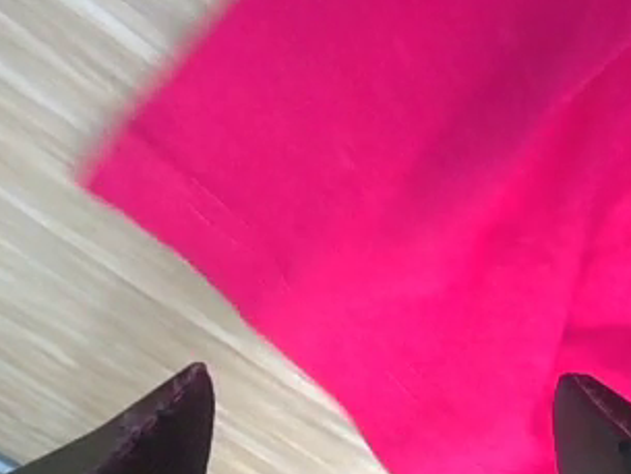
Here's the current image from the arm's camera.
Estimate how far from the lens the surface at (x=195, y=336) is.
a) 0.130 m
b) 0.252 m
b) 0.252 m
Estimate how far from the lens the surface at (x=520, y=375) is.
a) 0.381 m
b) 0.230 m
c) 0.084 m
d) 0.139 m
b) 0.230 m
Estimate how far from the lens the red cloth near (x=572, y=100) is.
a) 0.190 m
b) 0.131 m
a) 0.190 m
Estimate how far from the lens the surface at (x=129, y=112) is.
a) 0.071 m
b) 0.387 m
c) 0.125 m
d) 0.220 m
d) 0.220 m
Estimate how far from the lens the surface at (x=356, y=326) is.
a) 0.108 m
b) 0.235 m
b) 0.235 m
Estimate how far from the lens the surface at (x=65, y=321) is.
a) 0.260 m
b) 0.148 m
a) 0.260 m
